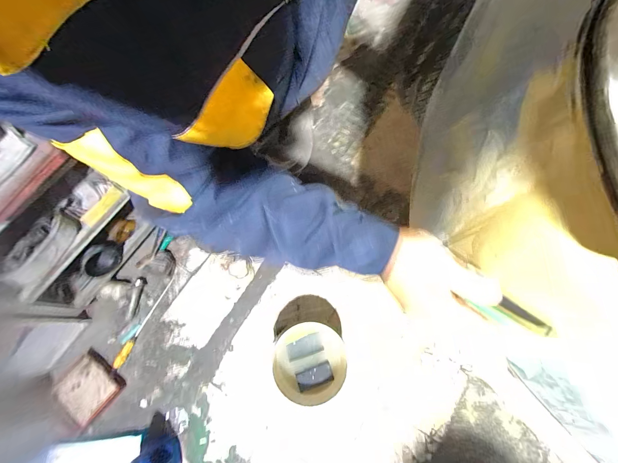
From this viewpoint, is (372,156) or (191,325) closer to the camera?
(191,325)

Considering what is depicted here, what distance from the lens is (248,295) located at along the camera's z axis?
50.34 inches

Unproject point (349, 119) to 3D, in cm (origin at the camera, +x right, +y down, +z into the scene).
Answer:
(23.3, -64.4, 161.4)

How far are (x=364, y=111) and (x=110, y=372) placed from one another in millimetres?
1814

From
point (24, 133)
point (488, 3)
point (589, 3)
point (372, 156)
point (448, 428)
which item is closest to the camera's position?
point (589, 3)

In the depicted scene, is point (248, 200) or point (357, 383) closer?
point (248, 200)

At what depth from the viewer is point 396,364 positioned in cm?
123.4

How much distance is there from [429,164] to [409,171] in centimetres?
125.0

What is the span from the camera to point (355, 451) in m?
1.131

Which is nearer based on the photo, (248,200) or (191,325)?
(248,200)

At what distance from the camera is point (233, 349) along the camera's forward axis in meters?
1.225

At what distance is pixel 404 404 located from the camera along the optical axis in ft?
3.843

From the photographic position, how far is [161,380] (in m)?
1.176

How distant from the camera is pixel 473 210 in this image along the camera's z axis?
0.313 m

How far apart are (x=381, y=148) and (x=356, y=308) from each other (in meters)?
0.924

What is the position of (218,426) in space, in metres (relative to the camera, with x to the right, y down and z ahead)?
(-0.363, 0.785, 1.129)

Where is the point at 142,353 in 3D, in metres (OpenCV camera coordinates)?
(-0.712, 0.522, 1.204)

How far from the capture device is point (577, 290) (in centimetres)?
22.5

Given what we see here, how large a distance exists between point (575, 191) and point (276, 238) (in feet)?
0.869

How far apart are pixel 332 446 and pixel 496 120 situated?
1311 mm

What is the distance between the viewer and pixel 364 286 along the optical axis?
1269mm

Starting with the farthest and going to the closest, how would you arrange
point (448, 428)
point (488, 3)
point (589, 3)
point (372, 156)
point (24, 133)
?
point (372, 156) → point (448, 428) → point (24, 133) → point (488, 3) → point (589, 3)

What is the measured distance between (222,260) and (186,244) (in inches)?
8.32
